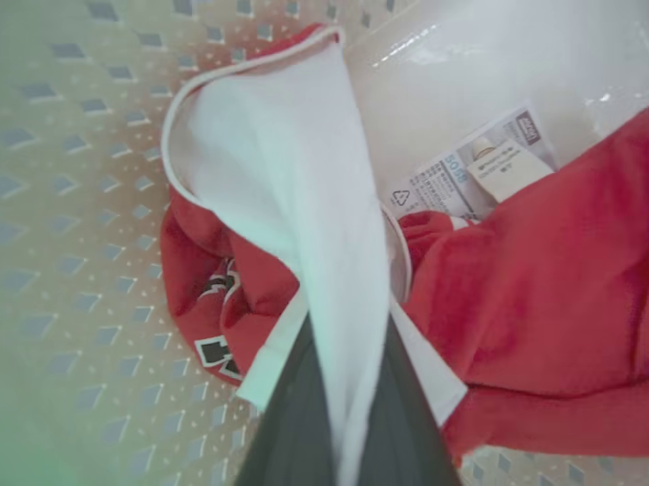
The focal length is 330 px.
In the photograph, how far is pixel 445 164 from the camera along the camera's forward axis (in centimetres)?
16.6

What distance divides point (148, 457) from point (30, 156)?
0.116 meters

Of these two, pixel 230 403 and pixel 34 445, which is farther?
pixel 230 403

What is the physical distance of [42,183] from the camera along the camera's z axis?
0.358 ft

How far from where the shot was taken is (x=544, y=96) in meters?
0.155

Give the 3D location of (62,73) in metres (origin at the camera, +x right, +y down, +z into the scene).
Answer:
(-0.072, -0.047, 0.092)

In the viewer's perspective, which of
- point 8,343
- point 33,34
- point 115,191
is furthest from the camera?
point 115,191

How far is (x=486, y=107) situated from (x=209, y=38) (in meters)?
0.128

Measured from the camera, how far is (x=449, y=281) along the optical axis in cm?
12.5

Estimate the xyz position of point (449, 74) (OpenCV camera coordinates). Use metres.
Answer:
(0.061, -0.082, 0.158)

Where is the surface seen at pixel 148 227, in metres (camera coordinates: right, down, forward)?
(-0.084, -0.008, 0.161)

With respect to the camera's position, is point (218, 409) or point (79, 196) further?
point (218, 409)

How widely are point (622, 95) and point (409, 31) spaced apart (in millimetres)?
104

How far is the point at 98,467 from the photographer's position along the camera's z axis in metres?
0.113

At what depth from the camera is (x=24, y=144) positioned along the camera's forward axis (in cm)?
9.8

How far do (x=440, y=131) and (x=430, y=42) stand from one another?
41mm

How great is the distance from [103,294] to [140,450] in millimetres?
66

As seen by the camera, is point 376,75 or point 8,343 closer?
point 8,343

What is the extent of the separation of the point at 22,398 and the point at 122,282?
2.28 inches

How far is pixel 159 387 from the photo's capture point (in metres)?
0.145

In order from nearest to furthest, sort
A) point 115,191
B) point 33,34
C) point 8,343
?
point 33,34, point 8,343, point 115,191

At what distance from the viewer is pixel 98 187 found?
5.10 inches

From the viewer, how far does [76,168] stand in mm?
117
